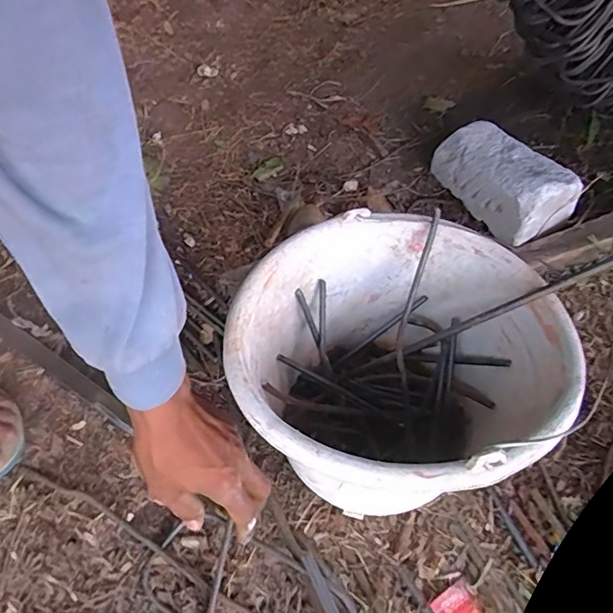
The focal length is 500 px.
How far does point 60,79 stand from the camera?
0.692ft

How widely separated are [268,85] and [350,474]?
0.751 m

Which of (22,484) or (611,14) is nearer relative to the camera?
(22,484)

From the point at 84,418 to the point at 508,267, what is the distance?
0.461 metres

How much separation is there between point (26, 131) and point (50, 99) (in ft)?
0.067

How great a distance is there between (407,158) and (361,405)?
1.501ft

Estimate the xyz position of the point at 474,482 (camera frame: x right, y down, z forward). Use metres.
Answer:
(0.110, 0.115, 0.327)

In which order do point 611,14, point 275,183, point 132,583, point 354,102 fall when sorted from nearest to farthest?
point 132,583
point 611,14
point 275,183
point 354,102

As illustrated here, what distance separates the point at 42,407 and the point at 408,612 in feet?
1.381

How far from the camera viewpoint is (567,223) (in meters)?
0.667

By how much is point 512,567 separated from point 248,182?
59.1 centimetres

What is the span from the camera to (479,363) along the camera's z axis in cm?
50.4

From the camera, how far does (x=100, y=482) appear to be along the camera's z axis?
50.0 centimetres

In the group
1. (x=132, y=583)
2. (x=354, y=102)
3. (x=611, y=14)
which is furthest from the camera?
(x=354, y=102)

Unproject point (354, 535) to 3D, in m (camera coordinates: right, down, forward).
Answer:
(0.046, 0.222, 0.486)

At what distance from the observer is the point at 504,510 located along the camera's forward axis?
0.507 m

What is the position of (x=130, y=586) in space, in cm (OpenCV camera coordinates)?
(-15.9, 25.3, 45.4)

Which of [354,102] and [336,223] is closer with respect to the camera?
[336,223]

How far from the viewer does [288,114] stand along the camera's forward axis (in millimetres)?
851

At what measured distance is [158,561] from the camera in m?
0.460

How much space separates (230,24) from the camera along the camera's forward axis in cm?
96.0

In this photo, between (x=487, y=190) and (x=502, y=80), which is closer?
(x=487, y=190)

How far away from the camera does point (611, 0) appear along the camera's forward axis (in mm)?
549
